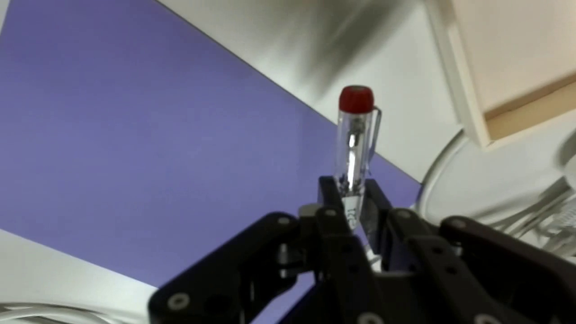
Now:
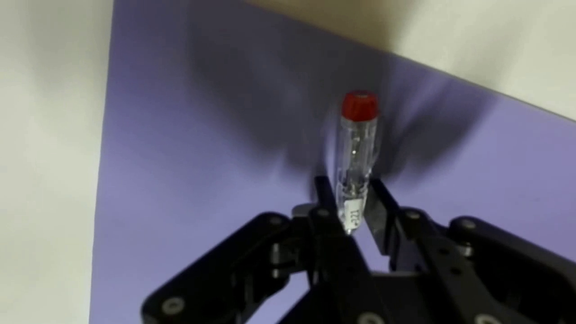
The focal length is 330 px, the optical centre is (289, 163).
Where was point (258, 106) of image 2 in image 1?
[123, 56]
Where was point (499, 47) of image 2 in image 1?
[282, 63]
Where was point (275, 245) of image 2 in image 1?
on the gripper
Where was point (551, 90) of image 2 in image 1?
[311, 98]
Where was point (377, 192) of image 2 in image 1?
on the gripper
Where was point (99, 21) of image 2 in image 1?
out of view
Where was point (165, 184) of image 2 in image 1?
[39, 95]
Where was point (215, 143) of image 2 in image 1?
[86, 74]
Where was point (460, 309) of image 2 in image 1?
on the gripper
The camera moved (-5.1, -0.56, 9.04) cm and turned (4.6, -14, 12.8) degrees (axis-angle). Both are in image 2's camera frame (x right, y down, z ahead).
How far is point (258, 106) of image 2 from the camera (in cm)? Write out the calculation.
In image 1: (123, 56)
Lens distortion: small
Corrected for the turn = (123, 56) rotated by (-4.6, 14, -12.8) degrees = (202, 119)
Disparity in x = 202 - 258 = -56 px
Pixels from centre = 202 - 289 = -87 px
Depth = (focal length · move right - pixels from centre · move ahead) / disparity = (330 · (-5.1) - (-87) · 9.04) / (-56) = (-1683 - (-786.48)) / (-56) = -896.52 / (-56) = 16.0 cm
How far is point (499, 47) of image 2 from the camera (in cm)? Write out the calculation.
In image 1: (282, 63)
Lens distortion: small
Corrected for the turn = (282, 63) rotated by (-4.6, 14, -12.8) degrees = (343, 85)
Disparity in x = 343 - 499 = -156 px
Pixels from centre = 343 - 289 = 54 px
Depth = (focal length · move right - pixels from centre · move ahead) / disparity = (330 · (-5.1) - 54 · 9.04) / (-156) = (-1683 - 488.16) / (-156) = -2171.16 / (-156) = 13.9 cm
